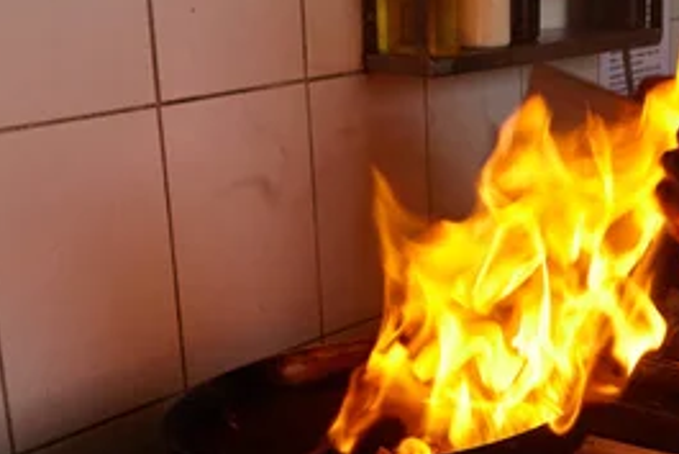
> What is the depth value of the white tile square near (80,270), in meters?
Roughly 1.504 meters.
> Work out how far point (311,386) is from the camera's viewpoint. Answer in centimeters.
Approximately 148.9 centimeters.
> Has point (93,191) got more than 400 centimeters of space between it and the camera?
nope
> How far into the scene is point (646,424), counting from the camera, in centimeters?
It's 164.7 centimeters away.
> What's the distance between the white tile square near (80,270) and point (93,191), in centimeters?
Estimated: 7.0 centimeters.
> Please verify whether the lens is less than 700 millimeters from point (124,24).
nope
